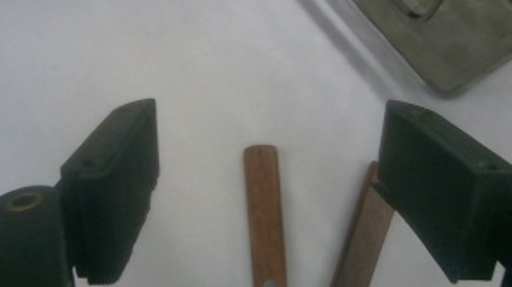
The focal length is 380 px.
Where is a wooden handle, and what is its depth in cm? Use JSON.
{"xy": [258, 154], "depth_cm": 17.8}
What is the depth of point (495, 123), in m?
0.183
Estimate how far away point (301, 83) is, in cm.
19.8
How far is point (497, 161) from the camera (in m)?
0.068
